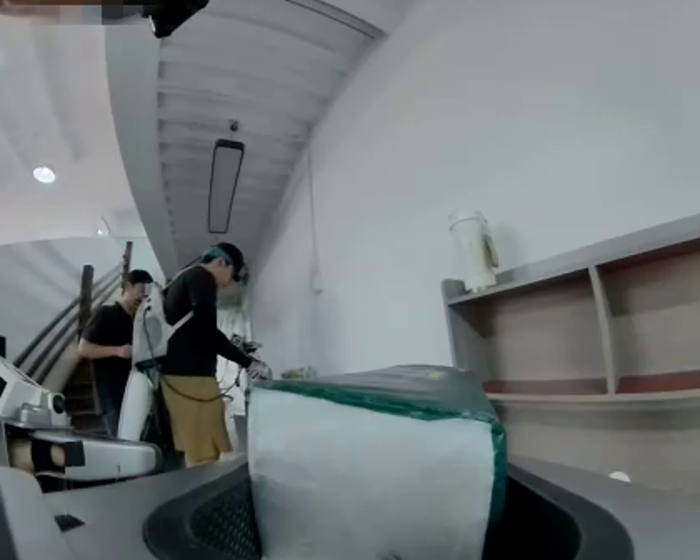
Work out how far the point at (224, 164) is from the point at (575, 129). [m] Number only.
1.85
Which is farther away in this picture, the point at (240, 202) or the point at (575, 129)?
point at (240, 202)
How much further away from here is the point at (277, 130) than the point at (562, 214) in m? Number only.
1.40
